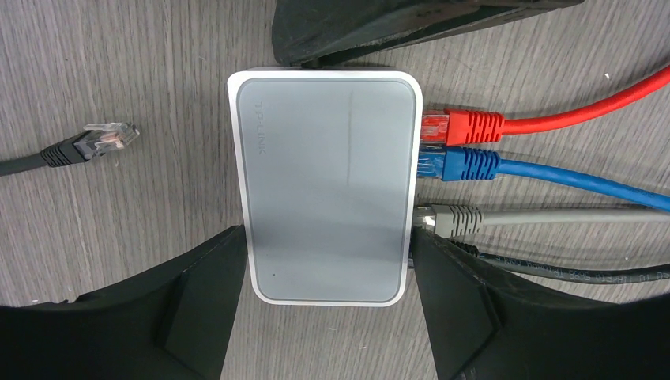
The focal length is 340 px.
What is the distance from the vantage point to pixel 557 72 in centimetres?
13.5

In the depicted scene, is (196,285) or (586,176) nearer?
(196,285)

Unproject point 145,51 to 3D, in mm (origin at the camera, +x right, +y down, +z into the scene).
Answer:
(-77, -57, 138)

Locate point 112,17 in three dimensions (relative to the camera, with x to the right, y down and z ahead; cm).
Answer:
(-8.8, -6.8, 13.3)

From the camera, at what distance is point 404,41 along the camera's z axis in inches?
3.91

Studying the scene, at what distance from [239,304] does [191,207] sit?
0.205ft

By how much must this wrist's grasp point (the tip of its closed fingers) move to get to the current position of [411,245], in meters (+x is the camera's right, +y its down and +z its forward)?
(0.037, 0.006, 0.002)

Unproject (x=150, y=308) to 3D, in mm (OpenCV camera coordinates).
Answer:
(-39, 25, 71)

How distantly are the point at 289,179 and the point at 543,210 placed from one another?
4.69 inches

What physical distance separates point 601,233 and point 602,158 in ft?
0.130

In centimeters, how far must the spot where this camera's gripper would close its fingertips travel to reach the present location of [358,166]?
3.6

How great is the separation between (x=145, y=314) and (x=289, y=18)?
3.67 inches

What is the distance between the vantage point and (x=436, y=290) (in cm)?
11.4

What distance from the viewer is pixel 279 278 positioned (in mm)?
150

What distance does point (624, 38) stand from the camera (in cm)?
12.9

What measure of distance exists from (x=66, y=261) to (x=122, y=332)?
16.0cm

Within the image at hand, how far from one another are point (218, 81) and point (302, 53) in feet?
0.168

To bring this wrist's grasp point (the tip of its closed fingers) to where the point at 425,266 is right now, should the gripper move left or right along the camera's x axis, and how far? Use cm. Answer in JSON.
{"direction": "right", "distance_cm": 3.7}

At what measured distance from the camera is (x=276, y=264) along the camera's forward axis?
0.147 meters

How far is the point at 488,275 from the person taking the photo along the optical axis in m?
0.088

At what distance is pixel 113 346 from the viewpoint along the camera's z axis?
0.060 meters

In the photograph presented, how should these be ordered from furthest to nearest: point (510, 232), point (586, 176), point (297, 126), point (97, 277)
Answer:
point (97, 277) > point (510, 232) > point (586, 176) > point (297, 126)

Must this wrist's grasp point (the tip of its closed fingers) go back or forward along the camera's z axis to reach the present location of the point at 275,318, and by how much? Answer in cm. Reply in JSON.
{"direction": "forward", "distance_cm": 4.4}

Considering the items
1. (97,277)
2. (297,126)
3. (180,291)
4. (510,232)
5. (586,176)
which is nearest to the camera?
(180,291)

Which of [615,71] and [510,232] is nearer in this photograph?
[615,71]

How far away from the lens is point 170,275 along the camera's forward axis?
0.088m

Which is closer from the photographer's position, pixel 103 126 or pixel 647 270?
pixel 103 126
